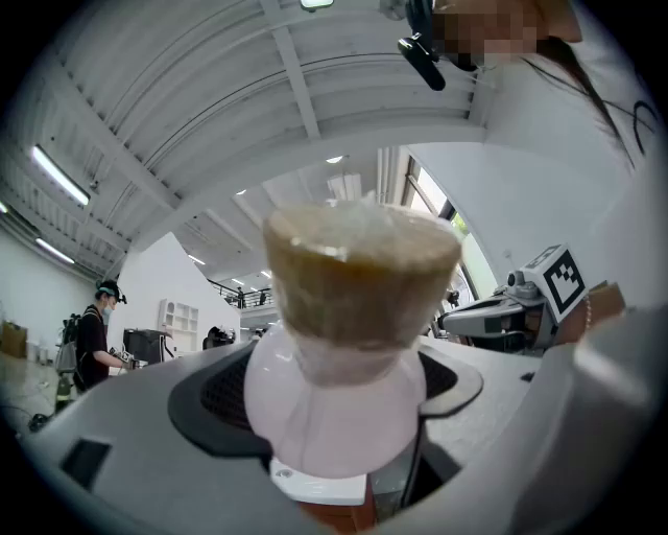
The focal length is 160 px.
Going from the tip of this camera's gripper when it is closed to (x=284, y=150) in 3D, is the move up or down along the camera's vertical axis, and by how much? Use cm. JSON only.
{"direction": "up", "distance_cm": 111.4}

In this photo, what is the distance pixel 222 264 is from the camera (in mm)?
7935

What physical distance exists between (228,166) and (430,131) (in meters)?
2.129

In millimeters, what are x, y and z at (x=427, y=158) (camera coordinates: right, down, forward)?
(1884, -2112, 2482)

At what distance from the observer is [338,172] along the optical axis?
5.021m

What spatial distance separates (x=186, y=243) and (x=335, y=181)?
7.675m

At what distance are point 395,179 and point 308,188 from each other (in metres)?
3.114

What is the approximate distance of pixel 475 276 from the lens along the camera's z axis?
8.218ft

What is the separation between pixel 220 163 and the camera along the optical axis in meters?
1.347

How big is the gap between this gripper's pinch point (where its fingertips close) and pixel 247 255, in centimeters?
912.7

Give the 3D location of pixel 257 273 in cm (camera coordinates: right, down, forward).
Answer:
(-412.3, 45.4, 820.7)

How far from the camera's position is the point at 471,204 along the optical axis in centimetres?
183.1

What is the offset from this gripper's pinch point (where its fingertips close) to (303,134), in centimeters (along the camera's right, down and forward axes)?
(-28.4, -130.8, 113.3)

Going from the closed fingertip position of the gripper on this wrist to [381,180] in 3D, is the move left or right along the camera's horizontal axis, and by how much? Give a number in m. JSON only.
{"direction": "right", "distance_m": 1.530}

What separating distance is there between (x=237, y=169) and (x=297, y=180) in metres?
4.632

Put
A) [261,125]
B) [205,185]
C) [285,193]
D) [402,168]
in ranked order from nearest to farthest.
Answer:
[261,125] → [205,185] → [402,168] → [285,193]

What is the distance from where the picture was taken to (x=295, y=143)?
1.239 m

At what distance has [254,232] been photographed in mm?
7343

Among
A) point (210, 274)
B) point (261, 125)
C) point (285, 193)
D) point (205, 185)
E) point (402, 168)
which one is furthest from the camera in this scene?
point (210, 274)

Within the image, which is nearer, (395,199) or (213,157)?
(213,157)

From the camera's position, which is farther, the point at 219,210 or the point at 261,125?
the point at 219,210

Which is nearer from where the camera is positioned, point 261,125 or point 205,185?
point 261,125

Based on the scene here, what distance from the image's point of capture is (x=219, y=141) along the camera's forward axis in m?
1.147

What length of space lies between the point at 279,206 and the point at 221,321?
4.908m

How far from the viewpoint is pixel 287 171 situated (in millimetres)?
1390

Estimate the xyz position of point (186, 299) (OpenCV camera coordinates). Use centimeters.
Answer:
(-370.3, 87.5, 311.2)

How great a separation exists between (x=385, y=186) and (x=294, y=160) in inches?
167.71
